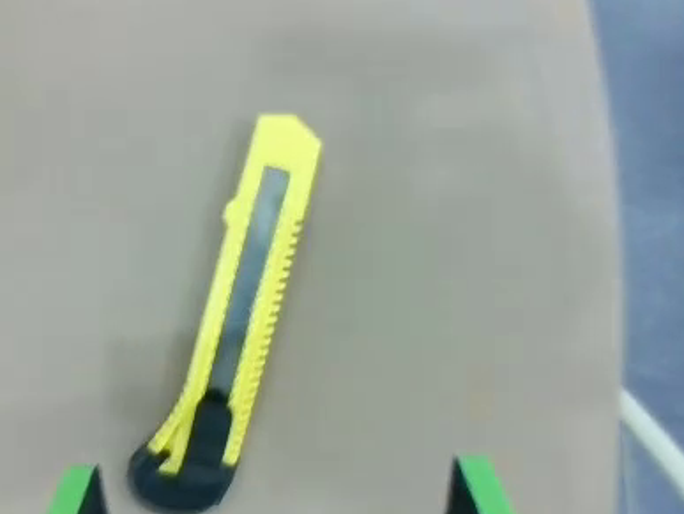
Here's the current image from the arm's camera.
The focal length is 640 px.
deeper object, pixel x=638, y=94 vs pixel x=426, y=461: pixel x=638, y=94
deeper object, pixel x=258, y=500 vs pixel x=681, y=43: pixel x=681, y=43
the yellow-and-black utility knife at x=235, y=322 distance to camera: 215 mm
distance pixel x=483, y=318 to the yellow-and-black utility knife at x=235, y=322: 93 mm
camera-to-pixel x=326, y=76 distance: 214 mm
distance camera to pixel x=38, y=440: 207 mm
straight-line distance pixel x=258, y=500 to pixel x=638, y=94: 1305 mm
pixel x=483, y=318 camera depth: 238 mm
